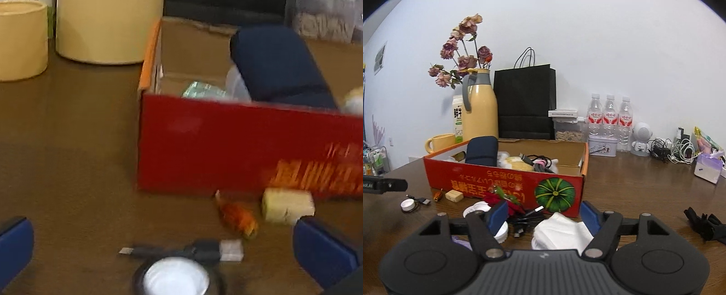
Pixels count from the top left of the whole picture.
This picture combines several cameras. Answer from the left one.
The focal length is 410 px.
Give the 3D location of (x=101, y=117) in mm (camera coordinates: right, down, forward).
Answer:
(-71, -26, 358)

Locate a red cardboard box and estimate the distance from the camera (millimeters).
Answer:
(276, 145), 244 millimeters

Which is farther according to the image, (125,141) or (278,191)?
(125,141)

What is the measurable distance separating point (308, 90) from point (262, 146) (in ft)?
0.257

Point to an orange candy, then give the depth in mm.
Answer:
[238,216], 237 mm

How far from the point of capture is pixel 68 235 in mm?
222

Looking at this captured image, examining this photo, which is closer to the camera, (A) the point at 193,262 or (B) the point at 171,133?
(A) the point at 193,262

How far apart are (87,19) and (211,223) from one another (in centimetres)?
31.4

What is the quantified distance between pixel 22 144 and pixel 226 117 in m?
0.166

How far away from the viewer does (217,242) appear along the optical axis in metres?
0.222

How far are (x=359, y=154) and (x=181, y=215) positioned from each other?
121 millimetres

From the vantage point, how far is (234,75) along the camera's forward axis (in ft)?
1.219

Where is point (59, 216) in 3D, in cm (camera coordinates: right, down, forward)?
(-7.2, 4.2, 23.5)

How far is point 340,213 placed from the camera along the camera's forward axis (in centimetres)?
26.2

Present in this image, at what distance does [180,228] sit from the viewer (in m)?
0.239

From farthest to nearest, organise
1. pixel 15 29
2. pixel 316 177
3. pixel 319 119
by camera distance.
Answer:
pixel 15 29, pixel 316 177, pixel 319 119

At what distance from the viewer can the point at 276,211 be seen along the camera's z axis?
245 millimetres

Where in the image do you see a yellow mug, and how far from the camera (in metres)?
(3, 46), 0.392 metres

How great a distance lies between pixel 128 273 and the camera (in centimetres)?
20.3

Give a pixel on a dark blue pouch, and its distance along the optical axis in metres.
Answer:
[282, 68], 0.298 metres

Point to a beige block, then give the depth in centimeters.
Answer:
(287,205), 24.8 centimeters

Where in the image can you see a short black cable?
[188, 250]

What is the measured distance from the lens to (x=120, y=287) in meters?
0.194
